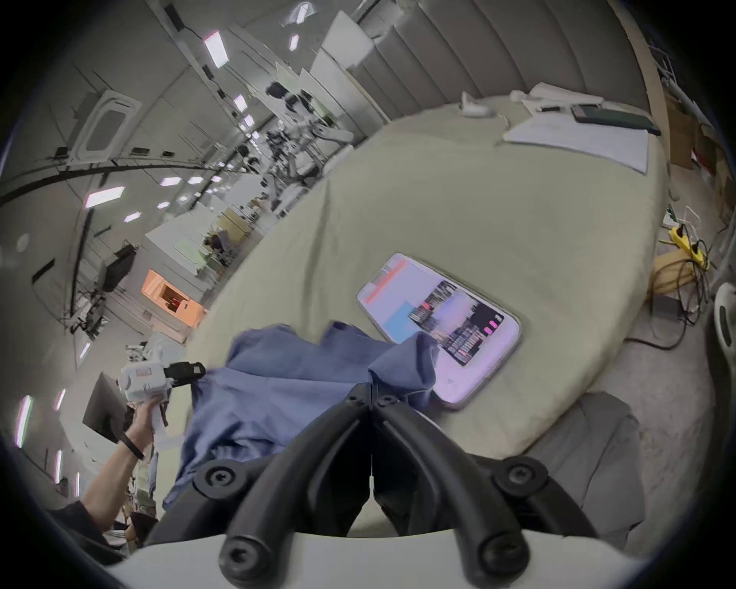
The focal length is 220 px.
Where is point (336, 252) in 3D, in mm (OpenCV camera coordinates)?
(-56, -77, 385)

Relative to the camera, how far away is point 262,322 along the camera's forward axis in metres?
0.431

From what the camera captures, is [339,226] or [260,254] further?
[260,254]

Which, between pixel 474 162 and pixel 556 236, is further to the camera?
pixel 474 162

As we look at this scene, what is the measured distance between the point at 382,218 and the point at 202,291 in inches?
314.44

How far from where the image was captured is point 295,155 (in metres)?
4.054

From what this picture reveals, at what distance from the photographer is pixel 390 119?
2.557 meters

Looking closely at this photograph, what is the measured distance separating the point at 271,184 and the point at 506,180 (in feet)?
13.150

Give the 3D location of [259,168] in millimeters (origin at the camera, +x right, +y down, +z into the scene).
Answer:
(-1836, -2141, 3001)

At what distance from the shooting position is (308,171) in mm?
4202

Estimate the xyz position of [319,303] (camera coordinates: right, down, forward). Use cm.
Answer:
(-7.2, 1.3, 32.1)

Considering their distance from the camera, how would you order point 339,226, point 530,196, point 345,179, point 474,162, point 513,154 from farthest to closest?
point 345,179, point 339,226, point 474,162, point 513,154, point 530,196

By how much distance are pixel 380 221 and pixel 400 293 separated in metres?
0.168

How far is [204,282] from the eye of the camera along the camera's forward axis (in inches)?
234.28

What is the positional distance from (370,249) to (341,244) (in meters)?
0.094

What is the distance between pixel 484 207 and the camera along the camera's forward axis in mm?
218

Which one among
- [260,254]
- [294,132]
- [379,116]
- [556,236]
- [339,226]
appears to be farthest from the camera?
[379,116]

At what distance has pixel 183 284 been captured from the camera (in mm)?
5598

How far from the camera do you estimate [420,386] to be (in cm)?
12.5

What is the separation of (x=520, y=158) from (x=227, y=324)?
2.806 feet

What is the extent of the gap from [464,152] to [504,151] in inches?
3.33

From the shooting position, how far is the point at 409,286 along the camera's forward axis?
0.743ft

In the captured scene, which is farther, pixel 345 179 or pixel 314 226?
pixel 345 179
